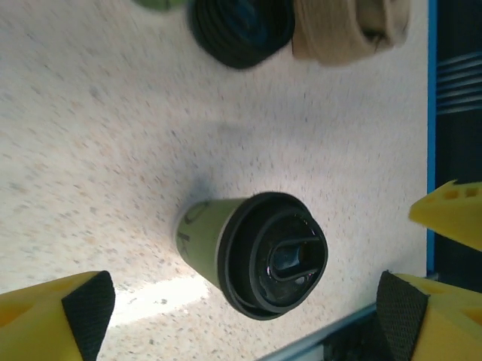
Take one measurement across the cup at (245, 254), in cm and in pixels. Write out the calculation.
Physical size ≈ 8.2 cm
Opposite edges: (215, 286), (298, 199)
Size in pixels = √((298 - 215)² + (286 - 199)²) = 120 px
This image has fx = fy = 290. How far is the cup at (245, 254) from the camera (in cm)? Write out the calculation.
Distance from the camera = focal length × physical size / size in pixels = 290 × 8.2 / 120 = 19.8 cm
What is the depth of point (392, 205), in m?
0.531
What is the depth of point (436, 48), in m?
0.665
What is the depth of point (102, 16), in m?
0.237
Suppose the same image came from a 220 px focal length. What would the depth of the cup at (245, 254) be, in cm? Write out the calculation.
Distance from the camera = focal length × physical size / size in pixels = 220 × 8.2 / 120 = 15.0 cm
